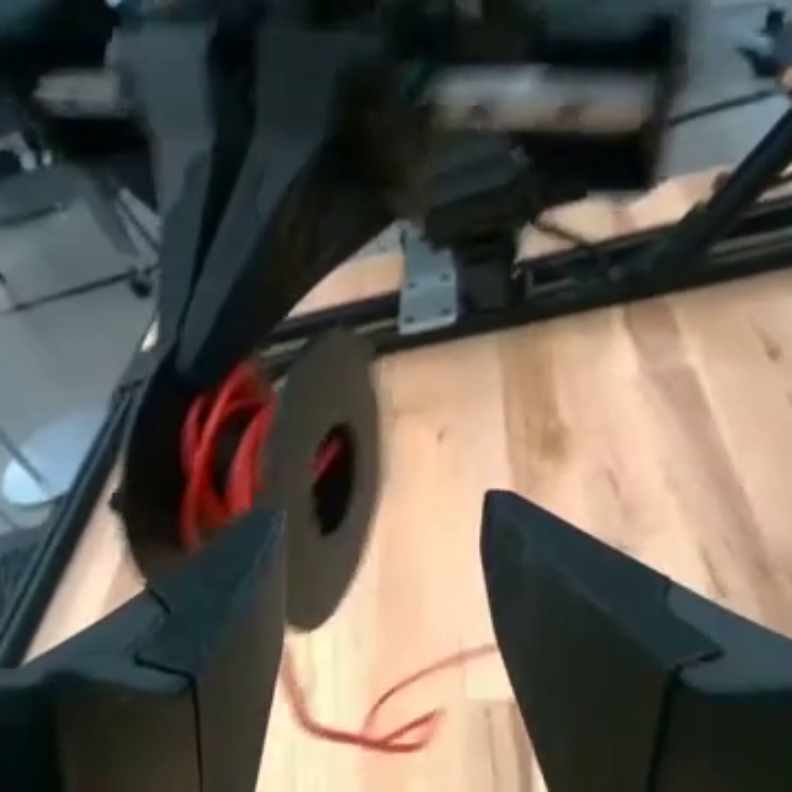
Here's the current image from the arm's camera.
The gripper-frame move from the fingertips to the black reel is 0.01 m to the left, 0.00 m up and 0.05 m forward.
